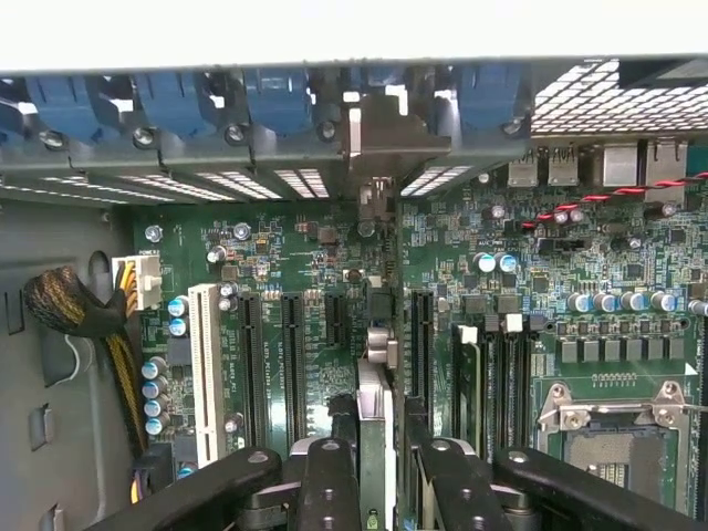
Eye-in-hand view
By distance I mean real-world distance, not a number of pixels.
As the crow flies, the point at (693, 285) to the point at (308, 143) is 8 in.
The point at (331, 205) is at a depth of 8 in.
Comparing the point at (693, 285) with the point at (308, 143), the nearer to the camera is the point at (308, 143).
